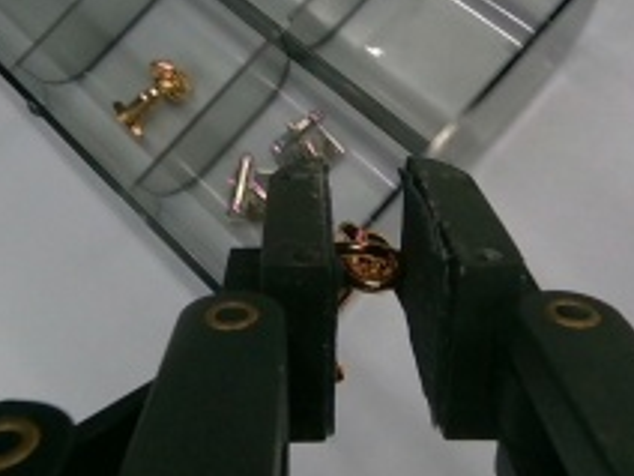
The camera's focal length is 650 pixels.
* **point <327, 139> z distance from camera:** 19.5 cm
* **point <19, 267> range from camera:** 21.1 cm
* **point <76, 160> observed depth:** 21.4 cm
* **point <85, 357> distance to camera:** 20.0 cm
